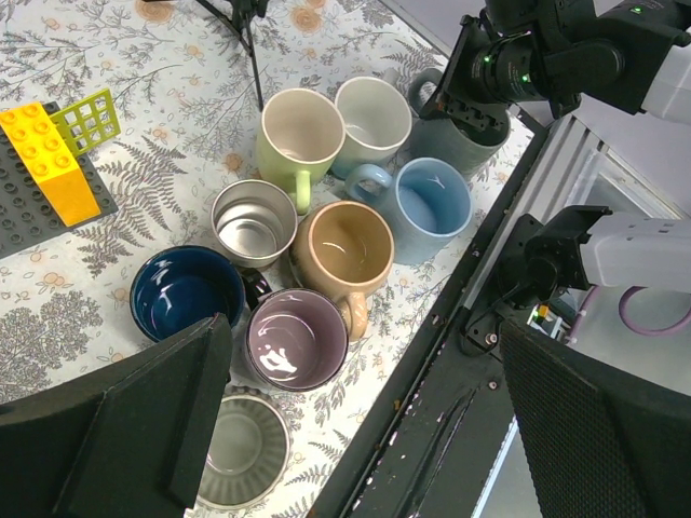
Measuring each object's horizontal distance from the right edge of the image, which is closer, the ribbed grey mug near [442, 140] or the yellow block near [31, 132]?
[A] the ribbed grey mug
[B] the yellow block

A

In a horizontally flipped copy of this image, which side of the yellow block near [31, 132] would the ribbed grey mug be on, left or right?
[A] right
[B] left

B

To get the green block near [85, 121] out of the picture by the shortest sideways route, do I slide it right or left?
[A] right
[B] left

B

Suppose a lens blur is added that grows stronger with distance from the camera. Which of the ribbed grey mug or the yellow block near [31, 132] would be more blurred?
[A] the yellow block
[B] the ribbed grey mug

B

